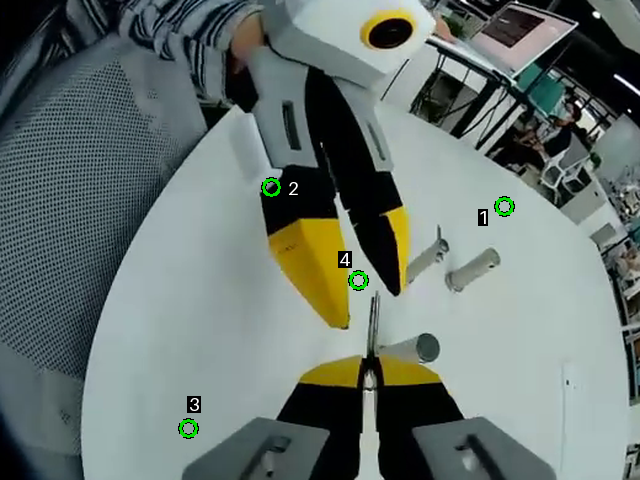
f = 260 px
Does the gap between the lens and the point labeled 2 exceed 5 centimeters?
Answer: yes
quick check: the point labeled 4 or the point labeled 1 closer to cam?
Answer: the point labeled 4
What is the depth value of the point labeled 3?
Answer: 12.9 centimeters
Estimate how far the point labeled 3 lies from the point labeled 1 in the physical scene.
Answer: 53.4 centimeters
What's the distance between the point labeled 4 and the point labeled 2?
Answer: 15.3 centimeters
